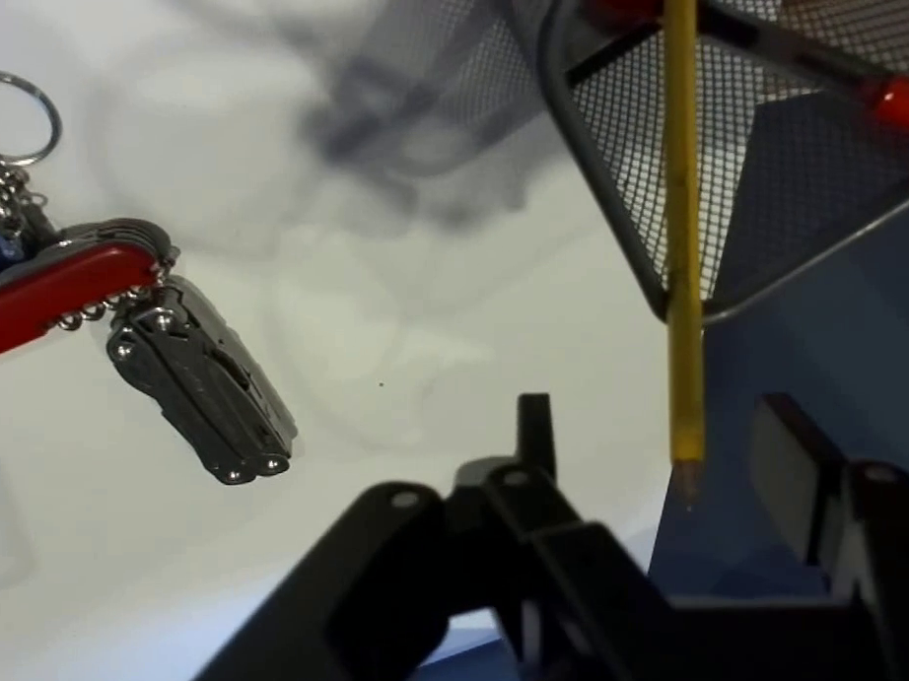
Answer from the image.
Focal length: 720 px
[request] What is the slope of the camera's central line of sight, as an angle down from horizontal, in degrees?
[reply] 45
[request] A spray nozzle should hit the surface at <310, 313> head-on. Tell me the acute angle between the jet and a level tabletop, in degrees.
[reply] 90
